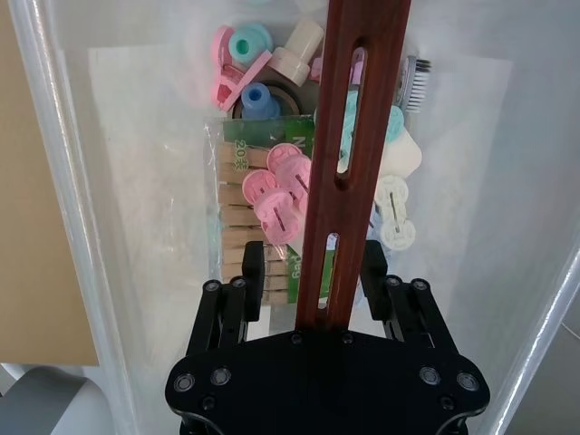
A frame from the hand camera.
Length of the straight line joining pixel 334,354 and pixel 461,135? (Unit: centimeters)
21.1

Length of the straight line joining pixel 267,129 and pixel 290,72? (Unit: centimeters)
4.0

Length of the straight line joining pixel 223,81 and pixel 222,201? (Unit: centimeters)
8.4

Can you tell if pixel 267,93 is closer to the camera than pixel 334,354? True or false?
False

